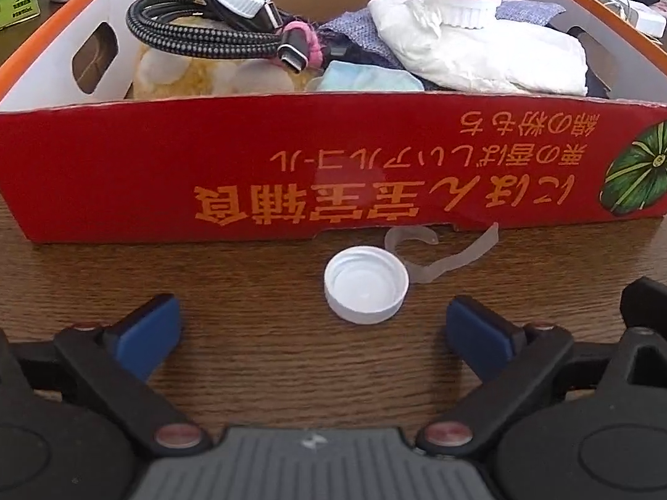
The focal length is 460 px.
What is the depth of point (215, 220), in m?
0.173
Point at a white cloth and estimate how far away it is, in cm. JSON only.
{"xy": [508, 55], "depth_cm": 18.7}
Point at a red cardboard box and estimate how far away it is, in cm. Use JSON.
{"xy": [96, 166], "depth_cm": 15.1}
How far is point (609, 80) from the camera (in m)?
0.237
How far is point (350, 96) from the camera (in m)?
0.138
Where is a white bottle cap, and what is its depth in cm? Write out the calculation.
Location: (367, 281)
Edge pixels: (324, 285), (408, 285)
Apparent span = 408 - 324 = 84 px
Actual span: about 3.0 cm
Distance = focal length * actual span / apparent span = 460 * 3.0 / 84 = 16.4 cm
